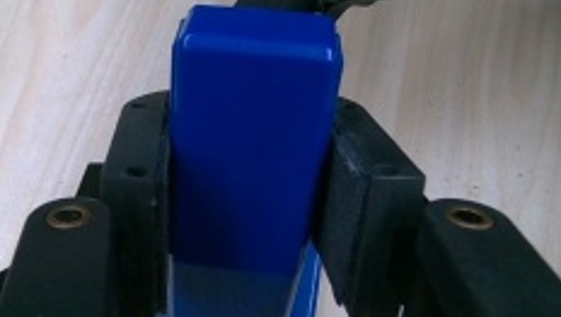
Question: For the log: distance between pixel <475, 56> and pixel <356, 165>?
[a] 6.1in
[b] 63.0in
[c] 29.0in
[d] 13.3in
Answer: [a]

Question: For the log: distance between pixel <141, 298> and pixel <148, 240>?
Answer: 0.4in

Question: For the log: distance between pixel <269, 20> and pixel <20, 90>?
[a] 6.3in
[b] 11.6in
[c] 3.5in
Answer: [a]

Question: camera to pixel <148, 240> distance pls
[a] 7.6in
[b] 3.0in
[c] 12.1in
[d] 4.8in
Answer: [b]

